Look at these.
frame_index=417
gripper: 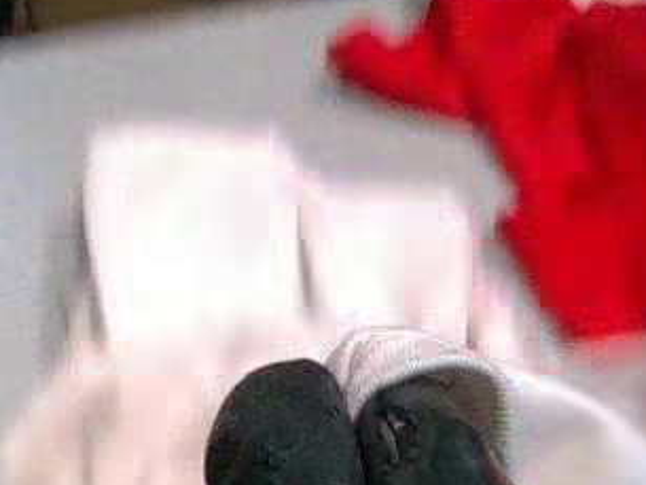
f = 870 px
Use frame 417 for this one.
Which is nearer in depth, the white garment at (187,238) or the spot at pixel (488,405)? the spot at pixel (488,405)
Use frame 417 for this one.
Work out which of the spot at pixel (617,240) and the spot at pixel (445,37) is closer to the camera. the spot at pixel (617,240)
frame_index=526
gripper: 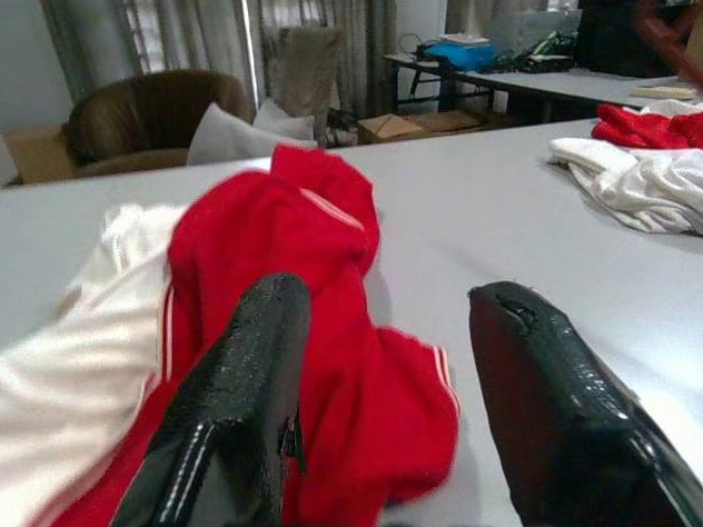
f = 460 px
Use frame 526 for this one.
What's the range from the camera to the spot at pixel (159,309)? 28 cm
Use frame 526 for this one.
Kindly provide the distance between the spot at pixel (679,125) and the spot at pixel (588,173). 28 cm
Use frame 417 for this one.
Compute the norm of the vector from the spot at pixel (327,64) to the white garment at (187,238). 22 cm
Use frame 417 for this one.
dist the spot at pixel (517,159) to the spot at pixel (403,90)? 8 cm
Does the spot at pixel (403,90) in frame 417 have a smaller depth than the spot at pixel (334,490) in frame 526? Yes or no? no
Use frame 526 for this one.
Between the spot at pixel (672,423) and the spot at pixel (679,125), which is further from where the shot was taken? the spot at pixel (679,125)
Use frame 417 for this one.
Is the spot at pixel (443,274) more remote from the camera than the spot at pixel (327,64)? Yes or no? no
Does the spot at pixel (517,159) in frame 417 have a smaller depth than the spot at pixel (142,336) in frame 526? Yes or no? no
